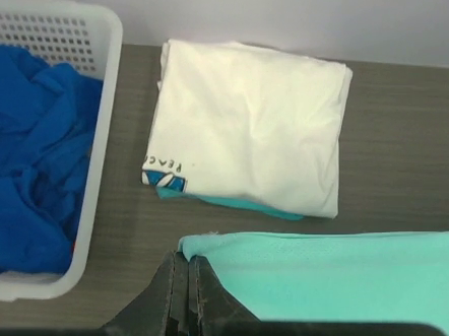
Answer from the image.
- The folded white t-shirt seen at (x=251, y=138) width?
- Best guess: 9.4 inches.
- Okay, the white lattice basket seen at (x=100, y=146) versus the folded white t-shirt seen at (x=251, y=138): which one's closer to the camera?
- I'd say the white lattice basket.
